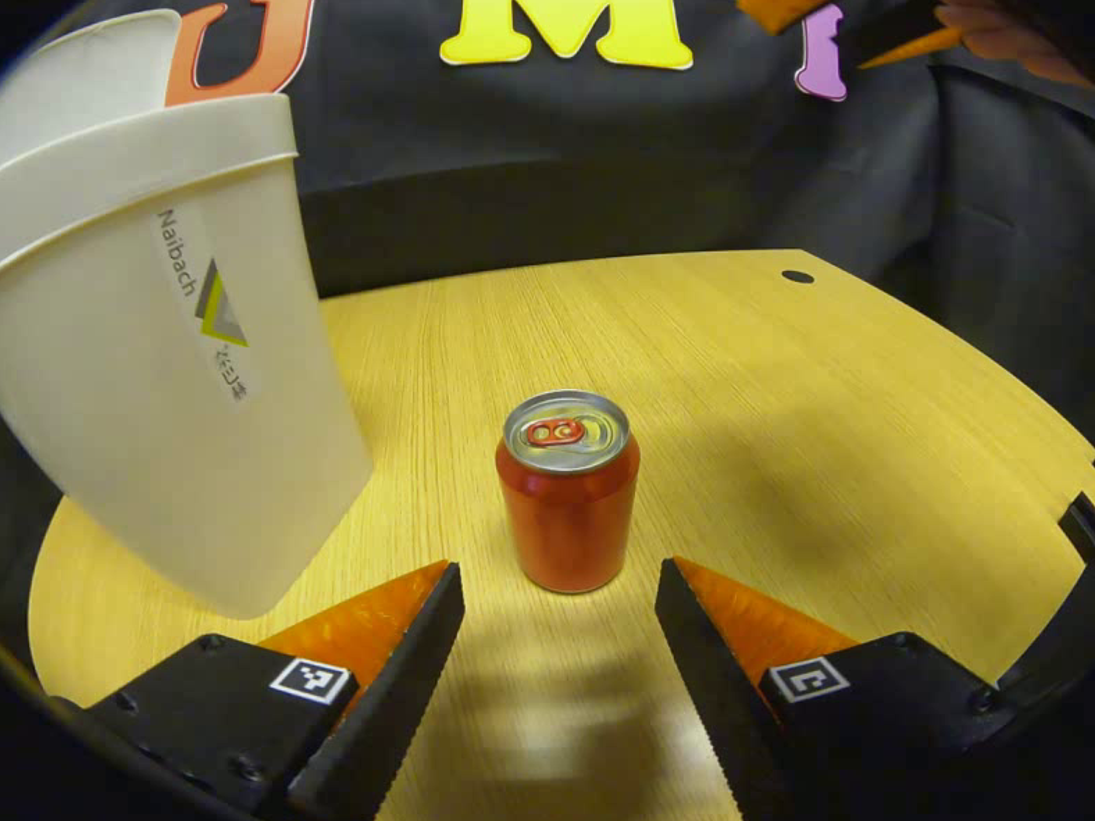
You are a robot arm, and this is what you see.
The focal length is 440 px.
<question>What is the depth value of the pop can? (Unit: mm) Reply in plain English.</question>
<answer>In this image, the depth of the pop can is roughly 158 millimetres.</answer>
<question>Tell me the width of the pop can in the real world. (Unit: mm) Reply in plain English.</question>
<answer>The physical width of the pop can comes out to 52 millimetres.</answer>
